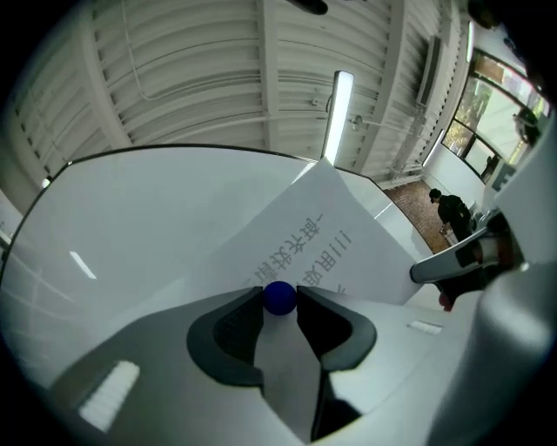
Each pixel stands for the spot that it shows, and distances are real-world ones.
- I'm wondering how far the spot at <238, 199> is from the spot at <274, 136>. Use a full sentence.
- From the spot at <274, 136> to the spot at <238, 199> it is 1357 mm.
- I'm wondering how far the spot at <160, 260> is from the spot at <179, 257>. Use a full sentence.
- From the spot at <179, 257> to the spot at <160, 260> it is 18 mm.
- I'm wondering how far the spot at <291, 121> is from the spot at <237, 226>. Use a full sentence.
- From the spot at <237, 226> to the spot at <291, 121> it is 1660 mm.
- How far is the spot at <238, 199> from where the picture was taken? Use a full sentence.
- In camera coordinates, the spot at <238, 199> has a depth of 175 mm.
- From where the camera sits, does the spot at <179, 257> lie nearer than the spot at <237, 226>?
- yes
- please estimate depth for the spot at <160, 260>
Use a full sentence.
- The spot at <160, 260> has a depth from the camera of 92 mm.
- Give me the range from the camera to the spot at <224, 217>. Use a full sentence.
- Measured from the camera, the spot at <224, 217> is 148 mm away.
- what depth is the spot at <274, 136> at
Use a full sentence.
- The spot at <274, 136> appears at a camera distance of 1224 mm.
